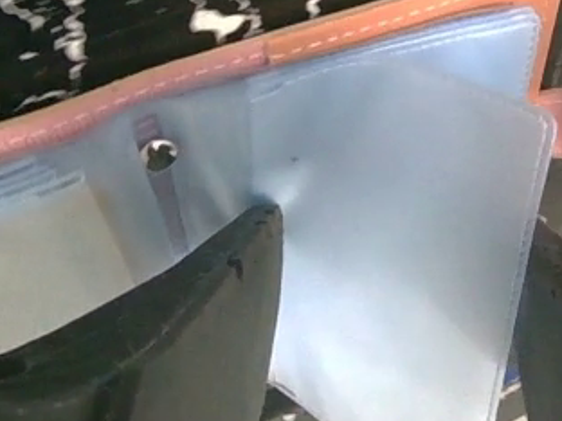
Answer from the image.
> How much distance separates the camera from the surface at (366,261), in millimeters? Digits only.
141
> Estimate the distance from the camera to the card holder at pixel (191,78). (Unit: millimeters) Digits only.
120
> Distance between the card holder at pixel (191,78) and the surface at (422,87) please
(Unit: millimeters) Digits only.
36
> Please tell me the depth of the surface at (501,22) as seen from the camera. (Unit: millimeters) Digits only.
135
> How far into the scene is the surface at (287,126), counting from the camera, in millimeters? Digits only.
134
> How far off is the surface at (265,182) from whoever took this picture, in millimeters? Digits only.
143
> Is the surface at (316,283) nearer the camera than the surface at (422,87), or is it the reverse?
surface at (422,87)
